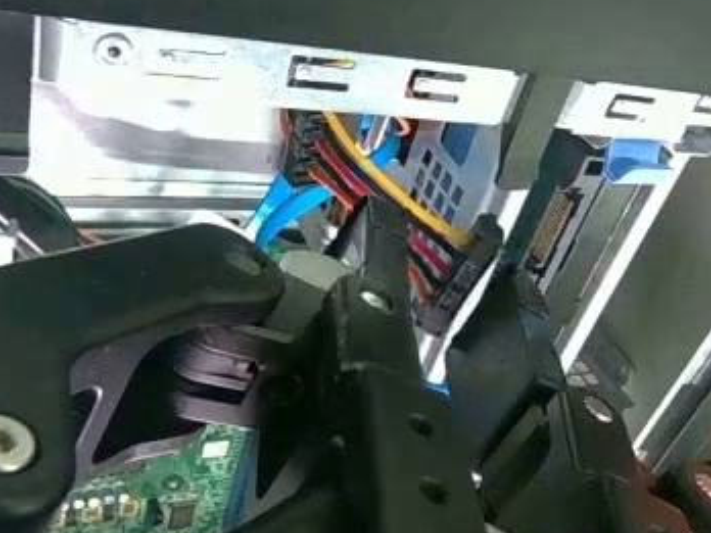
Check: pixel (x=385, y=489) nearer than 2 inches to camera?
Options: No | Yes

No

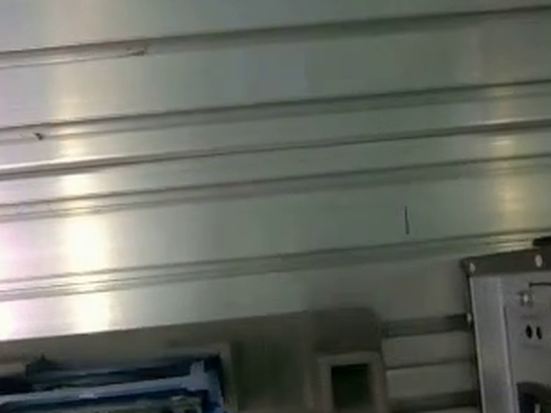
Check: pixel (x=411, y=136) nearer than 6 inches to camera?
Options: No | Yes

No

